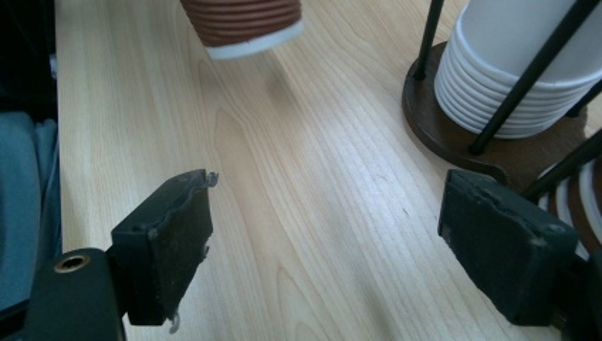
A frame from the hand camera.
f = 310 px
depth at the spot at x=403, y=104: 210 millimetres
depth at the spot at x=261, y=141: 215 millimetres
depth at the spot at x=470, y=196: 81 millimetres
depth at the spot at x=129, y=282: 65 millimetres
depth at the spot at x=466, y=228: 84 millimetres
